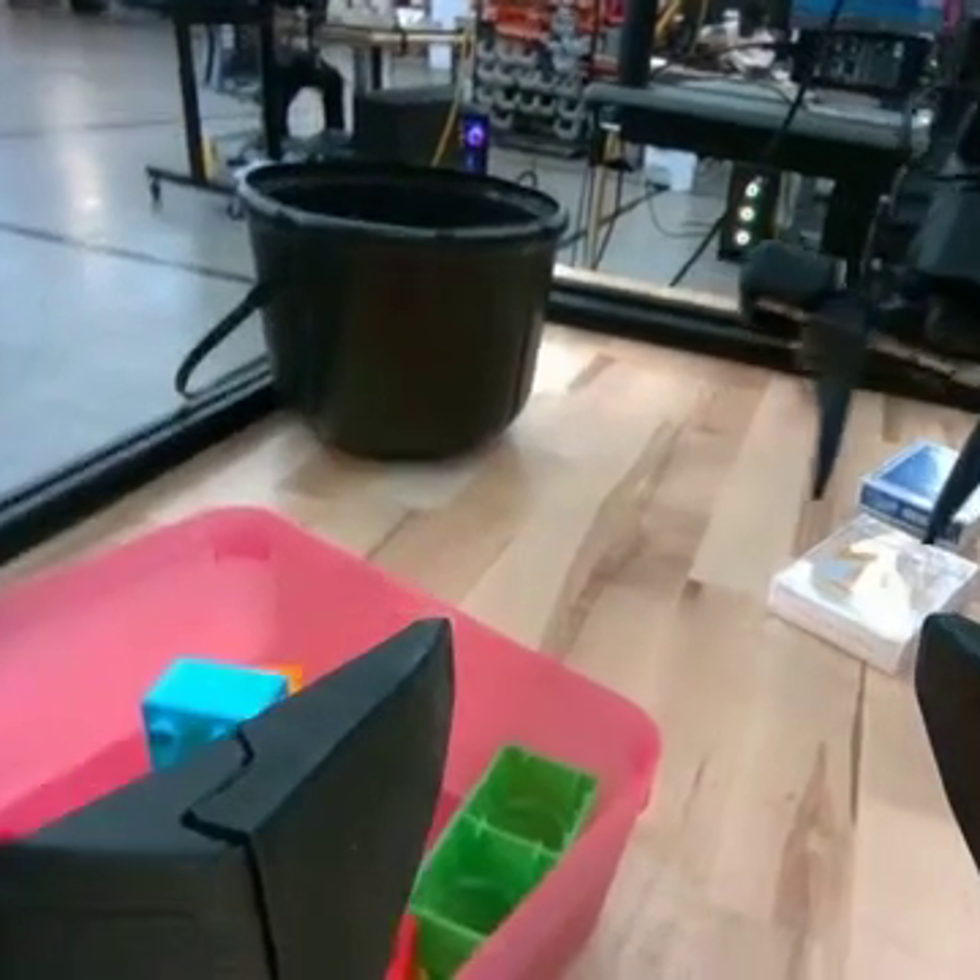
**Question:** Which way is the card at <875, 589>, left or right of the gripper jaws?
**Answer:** right

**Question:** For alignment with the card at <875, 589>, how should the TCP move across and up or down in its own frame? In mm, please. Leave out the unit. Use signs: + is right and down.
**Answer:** [107, 121]

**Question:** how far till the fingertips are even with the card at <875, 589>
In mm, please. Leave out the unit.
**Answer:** 268

